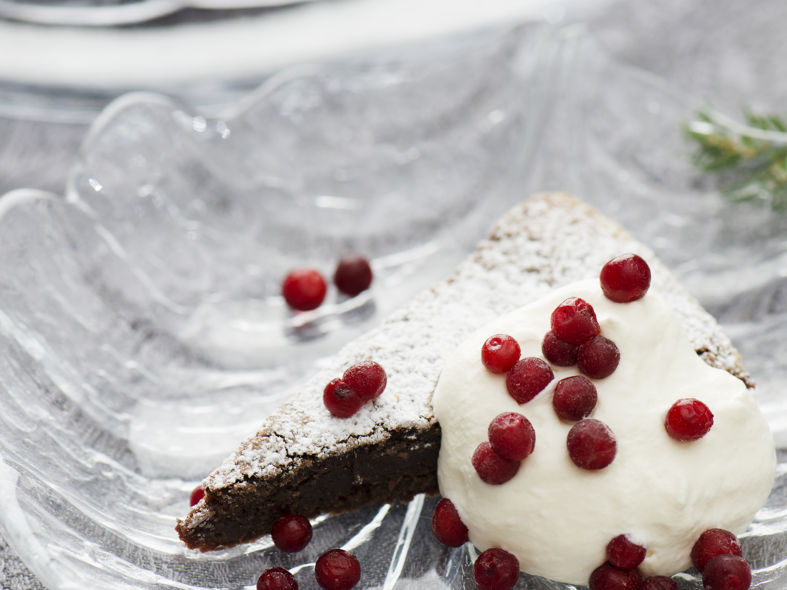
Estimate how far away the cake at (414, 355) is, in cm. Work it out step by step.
Endpoints: (175, 528), (732, 344)
Real span ≈ 11.8 cm
Apparent span = √((732 - 175)² + (528 - 344)²) = 587 px
Focal length ≈ 3140 px
Depth = focal length · real span / apparent span = 3140 · 11.8 / 587 = 63.1 cm
